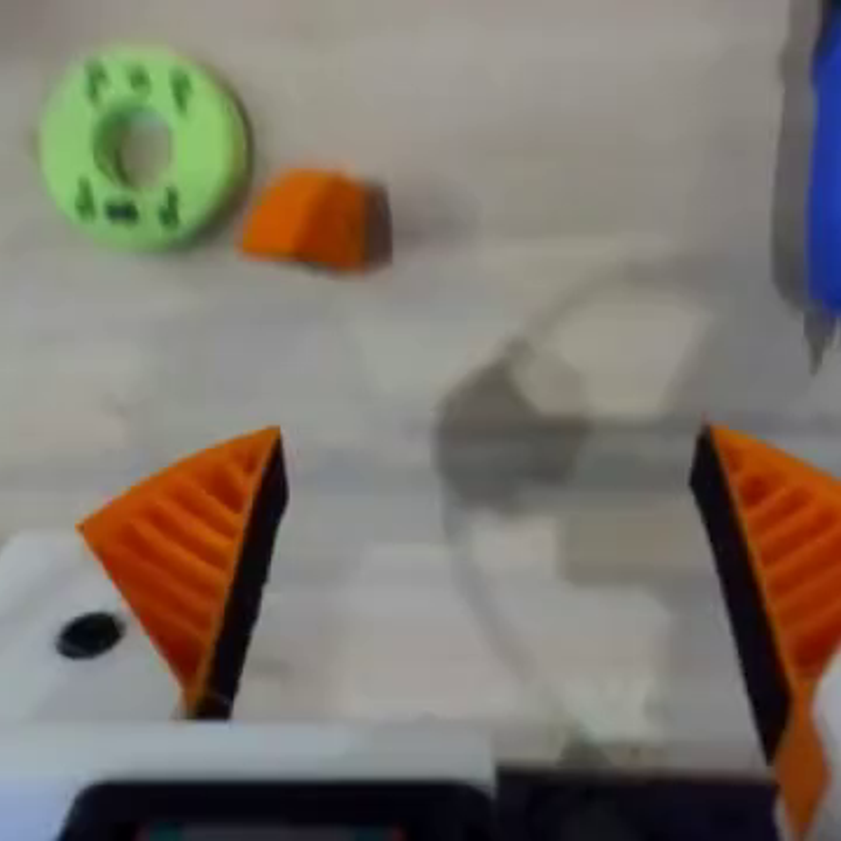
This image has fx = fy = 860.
Measure the width of the green disc at (131, 82) from the image. Round it.
about 9 centimeters

